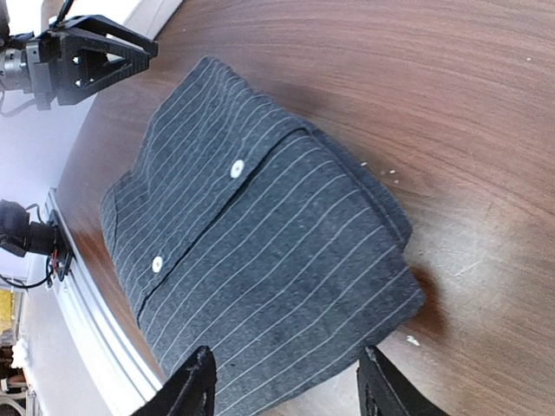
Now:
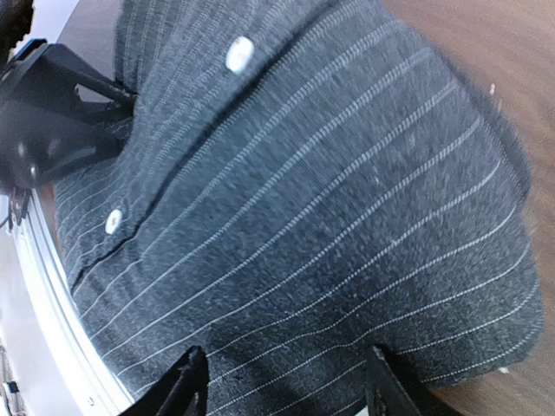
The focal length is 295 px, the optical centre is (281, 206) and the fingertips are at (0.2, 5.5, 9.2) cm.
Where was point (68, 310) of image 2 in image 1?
[114, 344]
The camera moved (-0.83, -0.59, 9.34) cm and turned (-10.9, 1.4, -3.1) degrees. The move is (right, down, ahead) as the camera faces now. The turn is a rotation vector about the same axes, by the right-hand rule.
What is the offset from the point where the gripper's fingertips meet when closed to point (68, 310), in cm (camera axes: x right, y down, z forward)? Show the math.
In image 1: (114, 344)
Lens distortion: too large to triangulate
Depth by eye: about 23.1 cm
Right of the camera: about -21.7 cm
Down from the camera: about 10.6 cm
From the fingertips = (right, down, depth) - fingertips = (-21.7, 10.6, 23.1) - (0.2, 5.5, 9.2) = (-21.9, 5.1, 13.9) cm
Between the fingers? no
